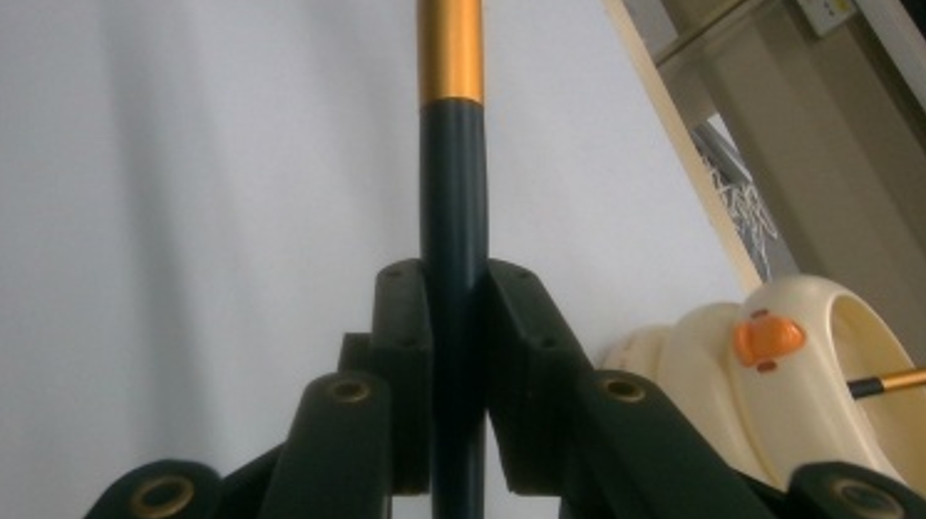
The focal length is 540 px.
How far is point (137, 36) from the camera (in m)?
0.191
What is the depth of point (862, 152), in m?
1.152
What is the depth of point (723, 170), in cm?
186.7
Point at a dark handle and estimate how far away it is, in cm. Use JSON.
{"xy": [455, 257], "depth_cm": 8.9}
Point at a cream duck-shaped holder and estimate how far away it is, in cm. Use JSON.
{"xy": [788, 388], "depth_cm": 17.9}
